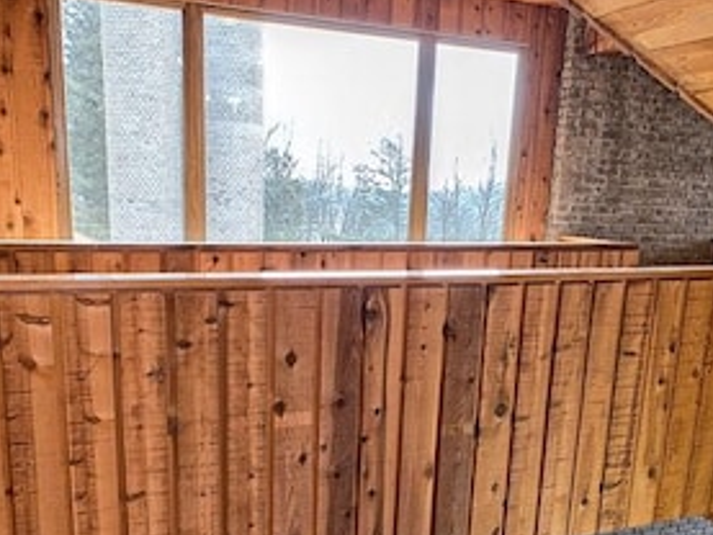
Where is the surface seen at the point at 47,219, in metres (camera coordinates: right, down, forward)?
(-1.85, -0.26, 4.52)

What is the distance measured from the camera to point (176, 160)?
481 cm

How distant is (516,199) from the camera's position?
18.8 ft

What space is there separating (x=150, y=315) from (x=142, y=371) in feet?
0.57

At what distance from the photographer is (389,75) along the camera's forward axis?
5.34 metres

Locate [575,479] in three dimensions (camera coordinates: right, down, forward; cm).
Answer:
(86, 84, 280)

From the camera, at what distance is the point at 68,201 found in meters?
4.55

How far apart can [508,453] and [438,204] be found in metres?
3.08

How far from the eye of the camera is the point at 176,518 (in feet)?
7.54

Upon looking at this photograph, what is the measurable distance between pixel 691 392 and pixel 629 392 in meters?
0.31

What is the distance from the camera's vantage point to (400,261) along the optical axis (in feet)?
14.4

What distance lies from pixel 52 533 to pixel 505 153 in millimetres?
4387

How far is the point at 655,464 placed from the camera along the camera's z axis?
9.62 feet

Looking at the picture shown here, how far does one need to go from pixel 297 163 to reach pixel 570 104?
2103mm

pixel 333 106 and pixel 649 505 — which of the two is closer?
pixel 649 505

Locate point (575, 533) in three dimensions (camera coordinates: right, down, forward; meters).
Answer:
(0.88, 1.08, 2.85)

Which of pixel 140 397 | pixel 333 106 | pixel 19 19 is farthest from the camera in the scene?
pixel 333 106

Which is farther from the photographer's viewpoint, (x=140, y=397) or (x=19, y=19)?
(x=19, y=19)

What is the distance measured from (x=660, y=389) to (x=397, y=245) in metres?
1.80

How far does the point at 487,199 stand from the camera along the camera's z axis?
18.7ft

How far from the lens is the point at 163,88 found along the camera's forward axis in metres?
4.77

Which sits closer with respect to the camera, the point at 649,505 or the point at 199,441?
the point at 199,441

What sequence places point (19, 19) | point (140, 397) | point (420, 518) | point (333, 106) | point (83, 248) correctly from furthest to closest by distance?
point (333, 106), point (19, 19), point (83, 248), point (420, 518), point (140, 397)
